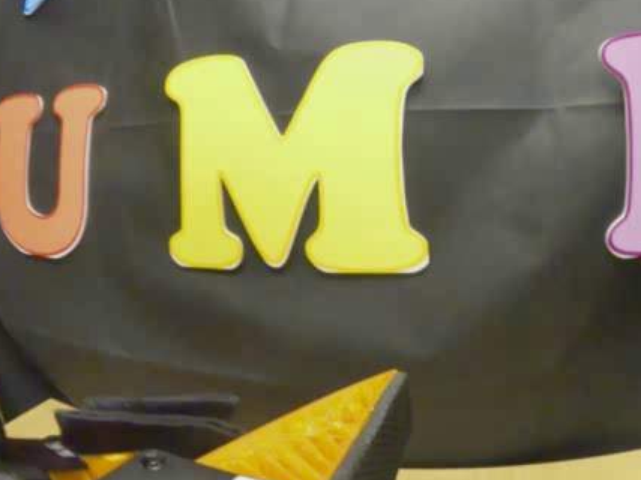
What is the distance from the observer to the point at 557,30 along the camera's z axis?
514 mm

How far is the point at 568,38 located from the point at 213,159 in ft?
1.704

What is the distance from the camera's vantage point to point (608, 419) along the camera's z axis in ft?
1.944

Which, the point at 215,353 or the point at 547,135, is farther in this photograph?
the point at 215,353

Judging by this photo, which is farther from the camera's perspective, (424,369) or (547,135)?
(424,369)

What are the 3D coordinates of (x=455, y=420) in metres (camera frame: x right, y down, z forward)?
(0.179, 0.317, 0.674)

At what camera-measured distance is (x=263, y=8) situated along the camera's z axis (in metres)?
0.629

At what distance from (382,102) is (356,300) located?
297mm

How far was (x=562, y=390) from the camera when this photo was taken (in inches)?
23.78

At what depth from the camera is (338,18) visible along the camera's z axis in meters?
0.607

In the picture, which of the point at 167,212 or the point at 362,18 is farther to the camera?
the point at 167,212

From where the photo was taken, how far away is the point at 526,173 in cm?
54.6

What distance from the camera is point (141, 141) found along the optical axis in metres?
0.712

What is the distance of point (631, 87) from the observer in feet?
1.484

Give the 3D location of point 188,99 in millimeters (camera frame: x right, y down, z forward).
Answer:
(-211, -217, 676)

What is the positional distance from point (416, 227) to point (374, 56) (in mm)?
262

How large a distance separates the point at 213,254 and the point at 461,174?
371 mm

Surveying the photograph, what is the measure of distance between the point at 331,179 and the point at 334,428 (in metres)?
0.528

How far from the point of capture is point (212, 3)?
25.65 inches

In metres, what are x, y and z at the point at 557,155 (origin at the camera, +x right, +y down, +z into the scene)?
(0.285, -0.117, 0.524)

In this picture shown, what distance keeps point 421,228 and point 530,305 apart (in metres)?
0.182
